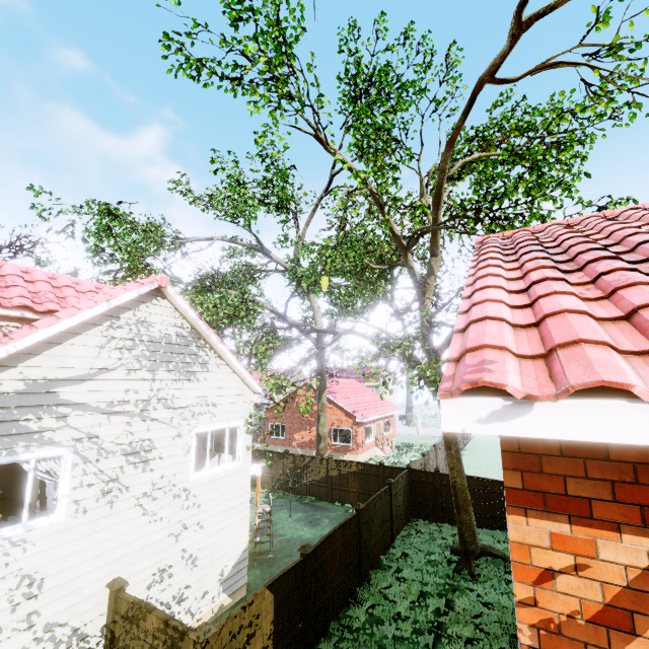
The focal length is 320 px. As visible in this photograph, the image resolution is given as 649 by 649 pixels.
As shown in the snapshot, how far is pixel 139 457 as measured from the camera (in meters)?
8.01

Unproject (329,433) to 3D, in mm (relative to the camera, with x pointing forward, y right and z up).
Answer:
(28656, 403, -9627)

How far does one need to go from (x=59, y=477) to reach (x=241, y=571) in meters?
6.73

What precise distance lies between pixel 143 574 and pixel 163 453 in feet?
8.95

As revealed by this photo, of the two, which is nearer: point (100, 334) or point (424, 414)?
point (100, 334)

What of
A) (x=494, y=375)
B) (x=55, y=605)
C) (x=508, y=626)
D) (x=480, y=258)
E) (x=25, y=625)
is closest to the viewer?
(x=494, y=375)

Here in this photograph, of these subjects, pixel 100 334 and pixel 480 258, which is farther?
pixel 100 334

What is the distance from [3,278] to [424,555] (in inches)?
620

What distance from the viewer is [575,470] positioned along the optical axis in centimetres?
222

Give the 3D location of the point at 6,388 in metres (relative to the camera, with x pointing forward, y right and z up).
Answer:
(6.02, -5.90, -1.20)

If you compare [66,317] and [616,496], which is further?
[66,317]

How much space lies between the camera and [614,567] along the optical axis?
2055 mm

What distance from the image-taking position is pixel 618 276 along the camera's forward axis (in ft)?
9.61

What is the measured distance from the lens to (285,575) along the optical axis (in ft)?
25.3

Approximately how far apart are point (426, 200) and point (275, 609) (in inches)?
555

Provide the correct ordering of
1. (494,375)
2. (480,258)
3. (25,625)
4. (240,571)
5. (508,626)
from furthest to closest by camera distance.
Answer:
1. (240,571)
2. (508,626)
3. (25,625)
4. (480,258)
5. (494,375)

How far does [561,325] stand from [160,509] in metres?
9.69

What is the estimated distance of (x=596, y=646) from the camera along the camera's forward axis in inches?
80.4

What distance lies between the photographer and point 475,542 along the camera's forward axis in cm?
1188

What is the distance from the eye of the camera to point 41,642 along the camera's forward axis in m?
6.12

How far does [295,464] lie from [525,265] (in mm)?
19154

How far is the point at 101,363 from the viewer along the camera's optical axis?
7461 mm

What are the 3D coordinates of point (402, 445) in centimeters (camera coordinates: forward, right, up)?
(3484, 833, -1301)
